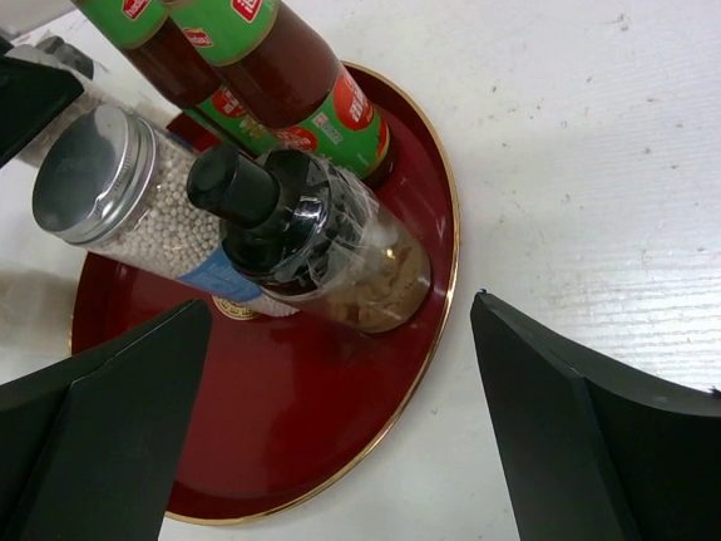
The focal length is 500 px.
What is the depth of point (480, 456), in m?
0.235
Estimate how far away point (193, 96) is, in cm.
28.1
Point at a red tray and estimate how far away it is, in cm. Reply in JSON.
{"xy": [301, 393], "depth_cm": 28.6}
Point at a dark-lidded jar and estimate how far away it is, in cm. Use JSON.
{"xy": [310, 234], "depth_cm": 18.4}
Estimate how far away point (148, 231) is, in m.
0.200
